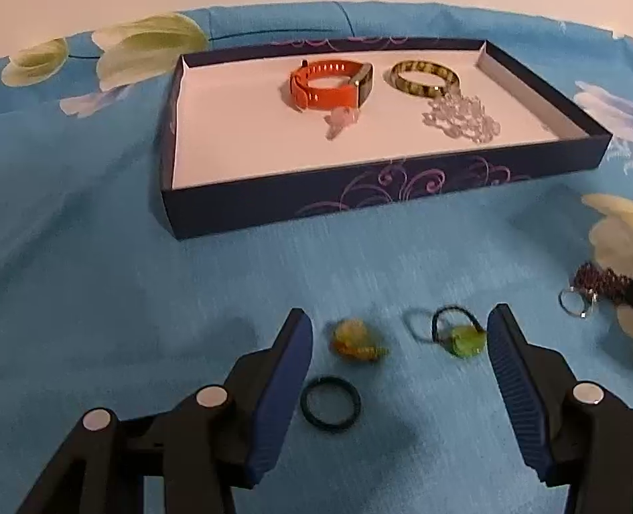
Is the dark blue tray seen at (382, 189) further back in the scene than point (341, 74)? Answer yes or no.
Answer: No
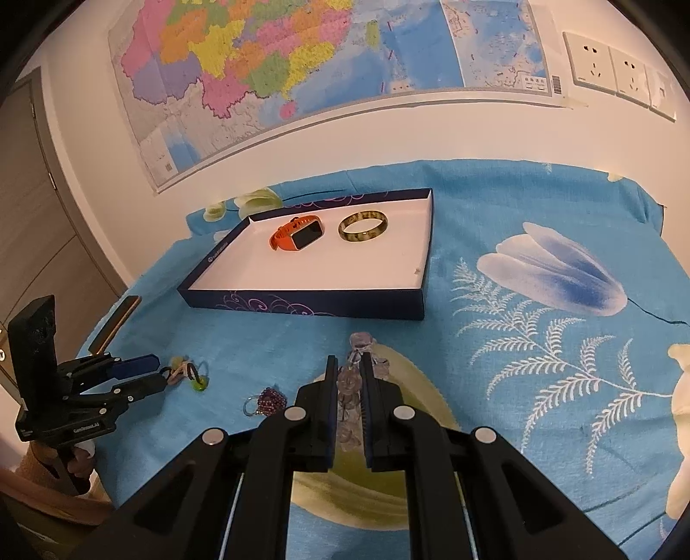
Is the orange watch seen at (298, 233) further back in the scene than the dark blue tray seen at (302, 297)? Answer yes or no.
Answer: Yes
